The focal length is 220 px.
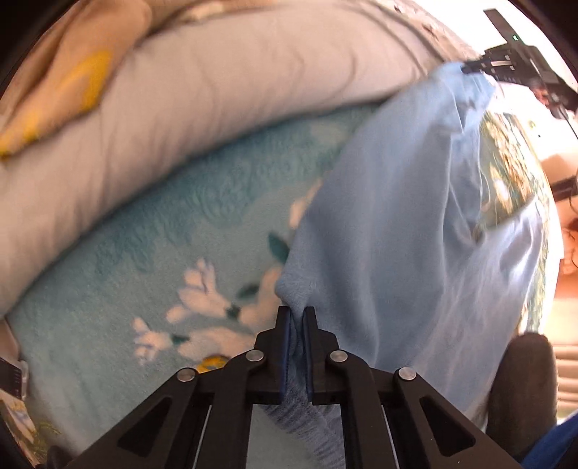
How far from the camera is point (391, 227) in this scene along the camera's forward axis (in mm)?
174

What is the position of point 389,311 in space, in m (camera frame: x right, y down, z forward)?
(0.080, 0.048, 0.167)

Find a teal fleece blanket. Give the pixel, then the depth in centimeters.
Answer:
(162, 252), 14.2 centimeters

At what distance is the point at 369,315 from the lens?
0.504 feet

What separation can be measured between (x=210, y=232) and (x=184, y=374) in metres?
0.107

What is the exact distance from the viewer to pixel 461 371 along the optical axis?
181 mm

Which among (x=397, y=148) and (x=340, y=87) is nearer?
(x=340, y=87)

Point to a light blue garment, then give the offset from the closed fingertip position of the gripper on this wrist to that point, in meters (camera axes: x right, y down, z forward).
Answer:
(404, 231), offset (0.098, -0.054, 0.045)

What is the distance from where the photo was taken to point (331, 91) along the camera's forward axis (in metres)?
0.148

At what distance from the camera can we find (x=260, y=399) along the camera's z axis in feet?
0.211

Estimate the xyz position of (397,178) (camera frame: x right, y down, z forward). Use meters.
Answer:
(0.097, -0.069, 0.180)

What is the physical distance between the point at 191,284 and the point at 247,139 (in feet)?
0.401

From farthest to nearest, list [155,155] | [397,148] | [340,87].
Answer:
[397,148] > [340,87] > [155,155]

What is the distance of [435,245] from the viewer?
174 millimetres

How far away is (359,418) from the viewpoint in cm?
4.6

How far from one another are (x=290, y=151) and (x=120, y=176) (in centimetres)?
13.2

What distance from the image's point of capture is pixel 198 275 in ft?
0.481

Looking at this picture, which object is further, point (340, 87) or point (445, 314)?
point (445, 314)
